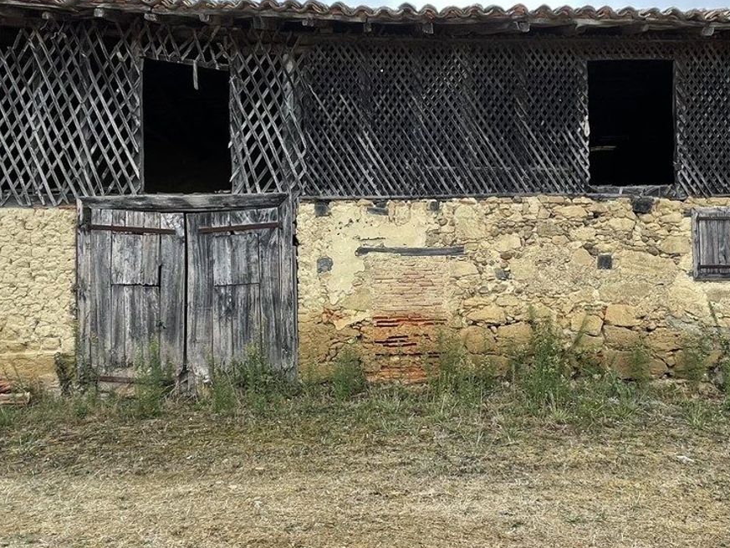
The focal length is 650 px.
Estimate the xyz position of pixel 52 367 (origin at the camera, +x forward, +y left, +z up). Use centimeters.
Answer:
(756, 335, -102)

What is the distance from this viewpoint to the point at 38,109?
769 centimetres

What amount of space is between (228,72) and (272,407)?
3.87m

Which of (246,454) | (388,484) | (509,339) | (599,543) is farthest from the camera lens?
(509,339)

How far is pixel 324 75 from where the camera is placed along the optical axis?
24.9 feet

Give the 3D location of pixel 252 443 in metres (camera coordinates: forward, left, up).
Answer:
(5.66, 0.90, -1.43)

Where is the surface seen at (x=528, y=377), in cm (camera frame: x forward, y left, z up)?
(675, -177, -110)

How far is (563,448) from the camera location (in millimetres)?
5067

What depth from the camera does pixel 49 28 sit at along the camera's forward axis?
25.3 feet

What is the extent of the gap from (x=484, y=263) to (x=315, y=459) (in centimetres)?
319

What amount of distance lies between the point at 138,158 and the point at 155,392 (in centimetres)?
266

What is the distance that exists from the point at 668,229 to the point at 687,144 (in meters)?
1.06

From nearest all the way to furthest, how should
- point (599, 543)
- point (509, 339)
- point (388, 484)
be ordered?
1. point (599, 543)
2. point (388, 484)
3. point (509, 339)

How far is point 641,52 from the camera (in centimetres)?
734

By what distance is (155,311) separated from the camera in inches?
300

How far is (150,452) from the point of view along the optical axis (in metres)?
5.54

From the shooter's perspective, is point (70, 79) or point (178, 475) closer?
point (178, 475)

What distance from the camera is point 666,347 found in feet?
23.0

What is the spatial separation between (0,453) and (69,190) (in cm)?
315

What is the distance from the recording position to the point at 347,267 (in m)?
7.39

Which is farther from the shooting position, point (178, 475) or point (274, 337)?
point (274, 337)

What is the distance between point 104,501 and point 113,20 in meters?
5.43

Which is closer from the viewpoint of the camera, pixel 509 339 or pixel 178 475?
pixel 178 475
